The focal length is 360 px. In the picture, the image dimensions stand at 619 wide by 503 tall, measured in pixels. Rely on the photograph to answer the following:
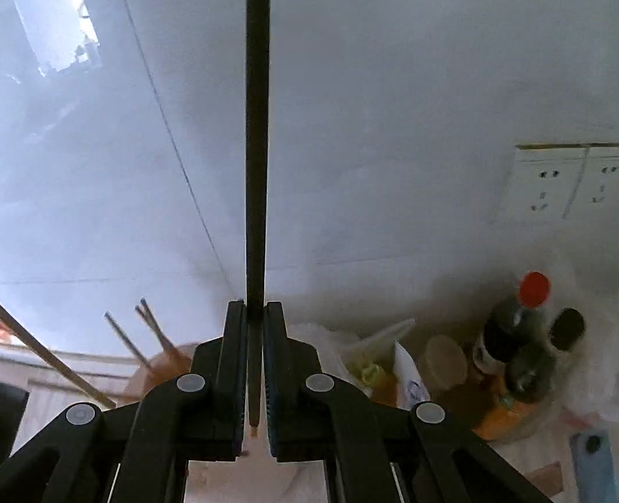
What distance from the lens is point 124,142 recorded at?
260mm

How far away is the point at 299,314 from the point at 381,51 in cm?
29.5

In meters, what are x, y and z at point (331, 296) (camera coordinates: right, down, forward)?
(0.025, 0.051, 0.396)

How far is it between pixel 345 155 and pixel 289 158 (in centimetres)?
4.6

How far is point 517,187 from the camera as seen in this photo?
0.983 feet

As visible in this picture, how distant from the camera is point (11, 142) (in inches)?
9.50

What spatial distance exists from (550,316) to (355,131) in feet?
0.86

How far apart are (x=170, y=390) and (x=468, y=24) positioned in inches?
10.93

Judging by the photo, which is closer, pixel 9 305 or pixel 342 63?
pixel 342 63

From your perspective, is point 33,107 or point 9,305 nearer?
point 33,107

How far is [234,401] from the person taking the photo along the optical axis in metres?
0.08

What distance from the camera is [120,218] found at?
0.32 m

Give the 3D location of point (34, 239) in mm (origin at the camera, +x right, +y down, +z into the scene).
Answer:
(-321, -8, 329)

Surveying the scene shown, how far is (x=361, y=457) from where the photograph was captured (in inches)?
2.42

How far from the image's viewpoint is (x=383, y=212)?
32.1cm

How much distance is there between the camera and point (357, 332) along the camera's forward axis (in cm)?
44.1

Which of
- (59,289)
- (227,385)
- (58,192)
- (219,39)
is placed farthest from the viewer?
(59,289)
